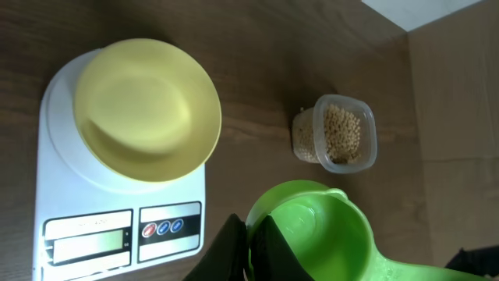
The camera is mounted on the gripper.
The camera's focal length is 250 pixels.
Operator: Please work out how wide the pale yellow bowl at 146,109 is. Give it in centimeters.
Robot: 11.8 centimeters
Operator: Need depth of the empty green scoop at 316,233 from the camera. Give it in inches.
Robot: 4.3 inches
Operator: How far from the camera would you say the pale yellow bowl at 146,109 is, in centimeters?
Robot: 24.1 centimeters
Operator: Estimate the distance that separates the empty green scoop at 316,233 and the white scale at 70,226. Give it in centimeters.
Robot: 21.4 centimeters
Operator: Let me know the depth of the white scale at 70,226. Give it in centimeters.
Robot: 21.5 centimeters
